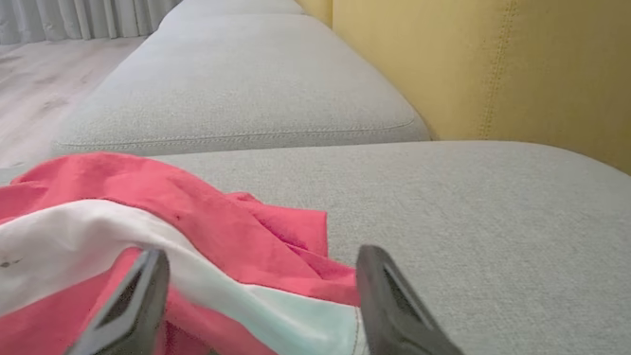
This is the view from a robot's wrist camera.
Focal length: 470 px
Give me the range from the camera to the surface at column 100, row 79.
approximately 229.4 centimetres

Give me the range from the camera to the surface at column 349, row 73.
approximately 83.0 centimetres

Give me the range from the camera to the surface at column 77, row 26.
approximately 338.4 centimetres

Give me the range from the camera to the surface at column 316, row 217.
approximately 24.9 centimetres

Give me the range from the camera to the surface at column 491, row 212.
approximately 35.2 centimetres

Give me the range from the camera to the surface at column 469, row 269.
approximately 28.5 centimetres

